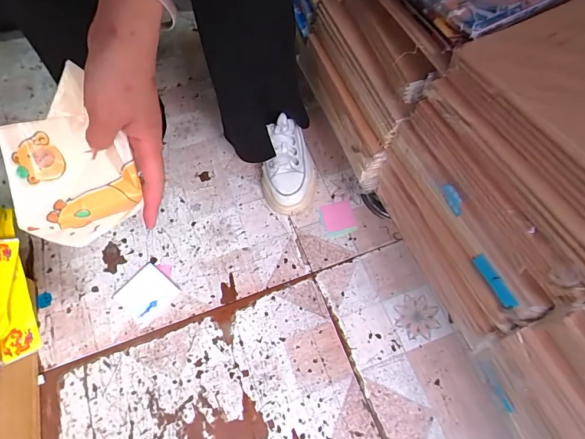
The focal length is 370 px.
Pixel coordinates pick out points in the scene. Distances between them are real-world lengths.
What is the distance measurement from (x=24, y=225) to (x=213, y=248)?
13.12 inches

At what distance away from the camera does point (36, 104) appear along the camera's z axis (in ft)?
2.628

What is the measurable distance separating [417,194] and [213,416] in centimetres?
41.7

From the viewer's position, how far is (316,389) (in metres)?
0.534

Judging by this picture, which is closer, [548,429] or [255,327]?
[548,429]

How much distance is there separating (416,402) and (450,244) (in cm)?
25.4

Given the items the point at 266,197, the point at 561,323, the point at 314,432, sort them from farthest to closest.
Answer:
the point at 266,197, the point at 314,432, the point at 561,323

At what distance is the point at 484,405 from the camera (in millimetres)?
522

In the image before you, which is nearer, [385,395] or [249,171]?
[385,395]

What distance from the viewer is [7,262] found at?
0.468 meters

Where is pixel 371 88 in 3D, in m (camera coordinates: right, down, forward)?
(0.108, -0.180, 0.500)

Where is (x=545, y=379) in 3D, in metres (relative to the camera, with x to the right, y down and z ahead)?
(0.237, 0.149, 0.342)

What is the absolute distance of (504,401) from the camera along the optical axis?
44.4 cm

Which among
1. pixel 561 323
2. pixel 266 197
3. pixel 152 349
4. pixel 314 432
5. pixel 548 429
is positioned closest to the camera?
pixel 561 323

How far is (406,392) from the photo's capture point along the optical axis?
53.5 centimetres

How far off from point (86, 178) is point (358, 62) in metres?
0.389

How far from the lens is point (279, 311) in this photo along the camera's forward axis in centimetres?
58.6

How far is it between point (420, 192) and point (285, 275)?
263 millimetres

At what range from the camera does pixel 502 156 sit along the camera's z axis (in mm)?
345

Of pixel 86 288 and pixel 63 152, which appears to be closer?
pixel 63 152

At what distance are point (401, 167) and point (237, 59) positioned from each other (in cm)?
25.4

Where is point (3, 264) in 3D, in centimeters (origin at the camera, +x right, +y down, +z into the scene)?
(-36.6, 5.6, 46.4)

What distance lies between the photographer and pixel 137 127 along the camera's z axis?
0.289m
